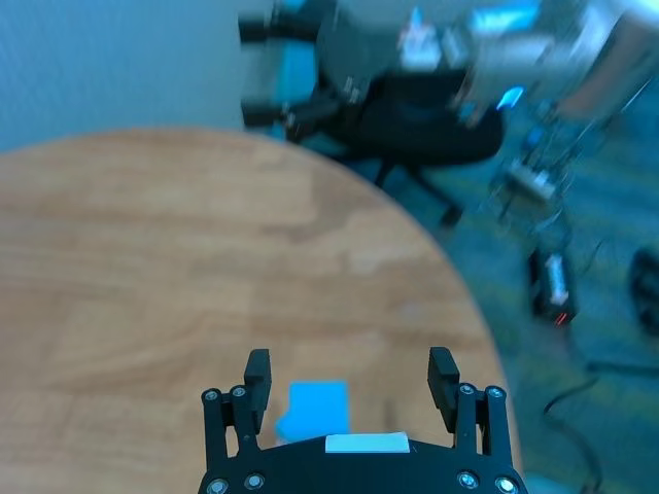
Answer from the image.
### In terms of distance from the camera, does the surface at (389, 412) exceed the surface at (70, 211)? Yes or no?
no

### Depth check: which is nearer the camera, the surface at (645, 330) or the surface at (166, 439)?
surface at (166, 439)

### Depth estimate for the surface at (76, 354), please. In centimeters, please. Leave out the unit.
30.2

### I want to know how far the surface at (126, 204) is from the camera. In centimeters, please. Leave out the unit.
39.3

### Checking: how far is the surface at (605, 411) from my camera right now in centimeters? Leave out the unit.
104.1

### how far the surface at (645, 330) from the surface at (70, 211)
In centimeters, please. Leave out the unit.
148.7

